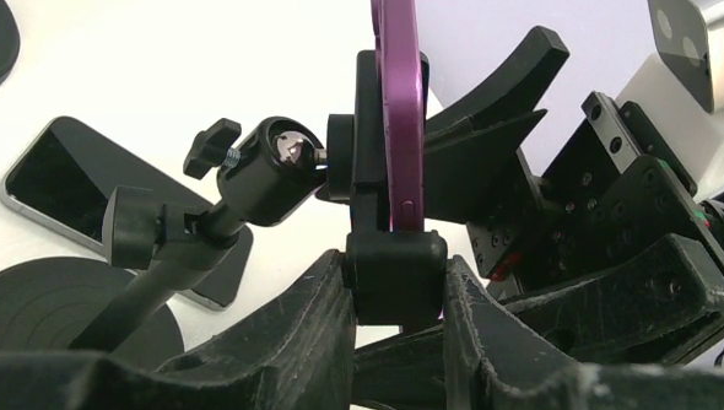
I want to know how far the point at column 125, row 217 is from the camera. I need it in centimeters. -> Close to 18.7 cm.
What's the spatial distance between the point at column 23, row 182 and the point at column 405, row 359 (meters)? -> It comes to 0.250 m.
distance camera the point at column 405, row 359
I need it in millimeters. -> Roughly 164 mm.
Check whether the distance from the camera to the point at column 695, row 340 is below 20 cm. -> Yep
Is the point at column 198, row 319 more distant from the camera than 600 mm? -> Nope
